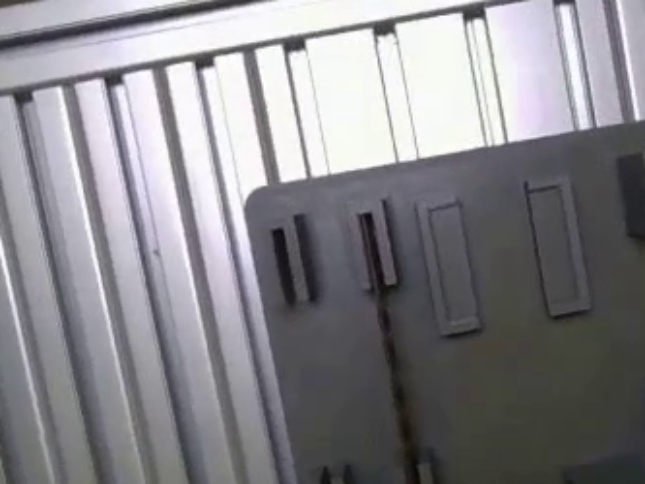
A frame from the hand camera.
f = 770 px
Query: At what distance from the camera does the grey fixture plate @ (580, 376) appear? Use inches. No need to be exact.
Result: Estimated at 13 inches.
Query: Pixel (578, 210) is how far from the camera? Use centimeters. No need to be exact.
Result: Estimated at 32 centimeters.
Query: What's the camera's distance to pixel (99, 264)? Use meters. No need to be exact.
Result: I'd estimate 0.35 meters.
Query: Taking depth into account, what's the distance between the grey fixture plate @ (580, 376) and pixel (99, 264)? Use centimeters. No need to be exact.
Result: Straight line: 21 centimeters.
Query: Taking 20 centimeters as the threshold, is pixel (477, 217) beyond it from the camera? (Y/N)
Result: Y
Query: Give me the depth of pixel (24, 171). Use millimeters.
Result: Looks like 352 millimeters.
